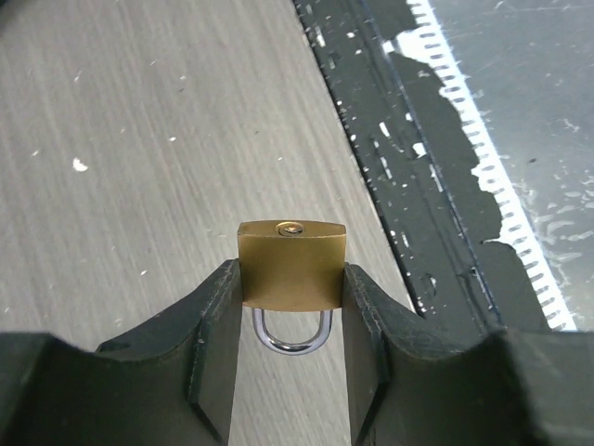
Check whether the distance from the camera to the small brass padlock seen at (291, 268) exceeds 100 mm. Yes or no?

Yes.

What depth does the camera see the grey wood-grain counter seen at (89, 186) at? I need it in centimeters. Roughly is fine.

26

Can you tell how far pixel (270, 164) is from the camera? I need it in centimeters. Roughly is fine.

30

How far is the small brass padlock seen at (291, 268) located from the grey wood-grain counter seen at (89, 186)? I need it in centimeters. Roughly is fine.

19

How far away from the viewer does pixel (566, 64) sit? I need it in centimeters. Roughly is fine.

40

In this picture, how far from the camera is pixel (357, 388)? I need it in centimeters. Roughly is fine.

10

